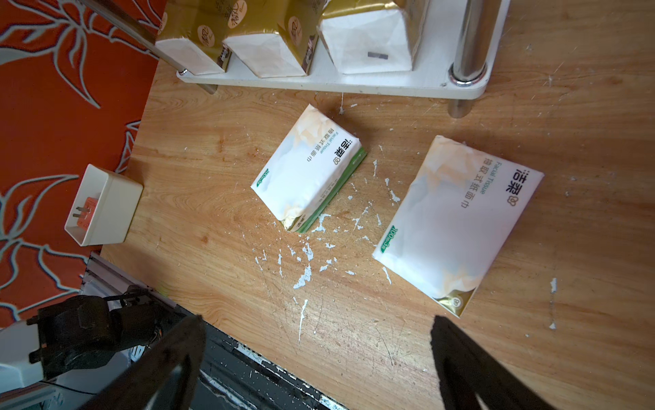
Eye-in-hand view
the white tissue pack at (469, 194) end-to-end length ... 129 mm
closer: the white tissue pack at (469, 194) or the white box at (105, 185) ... the white tissue pack
